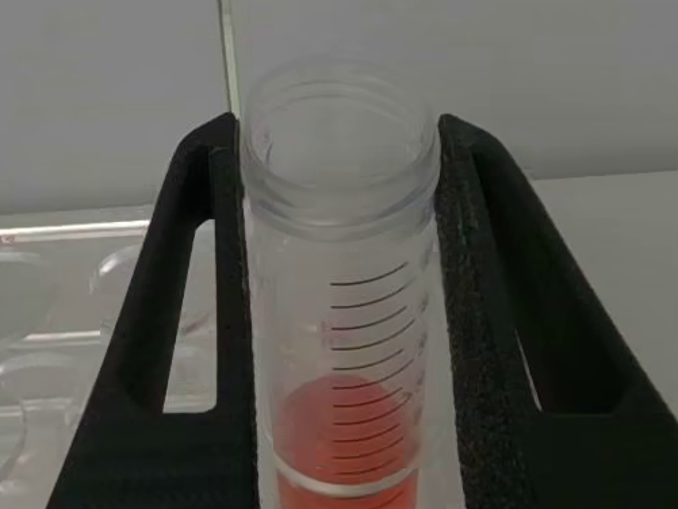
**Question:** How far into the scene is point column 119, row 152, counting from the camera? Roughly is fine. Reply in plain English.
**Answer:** The camera is 31cm from point column 119, row 152.

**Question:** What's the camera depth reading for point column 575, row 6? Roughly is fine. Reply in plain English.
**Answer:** The depth is 30cm.

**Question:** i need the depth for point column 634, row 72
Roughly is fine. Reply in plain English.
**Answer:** It's about 32cm away.

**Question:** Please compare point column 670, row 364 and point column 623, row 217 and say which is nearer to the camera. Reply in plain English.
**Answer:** Point column 670, row 364 is in front.

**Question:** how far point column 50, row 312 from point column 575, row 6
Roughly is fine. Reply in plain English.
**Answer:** Estimated: 20cm.

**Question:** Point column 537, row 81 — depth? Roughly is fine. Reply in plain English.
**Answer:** Maybe 32cm.

